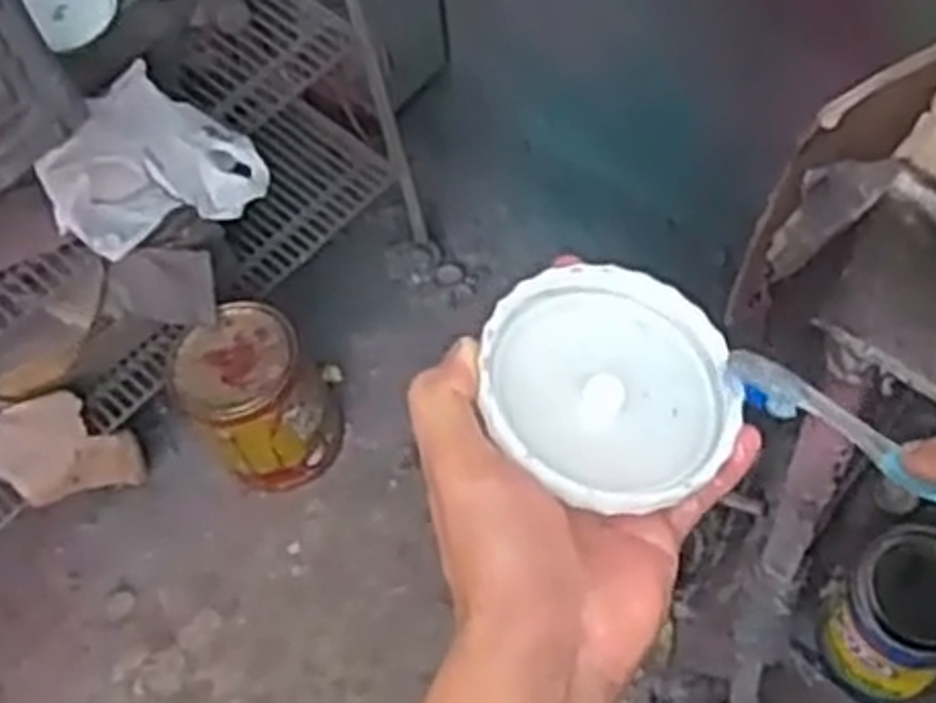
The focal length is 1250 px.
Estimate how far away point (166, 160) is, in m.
1.263
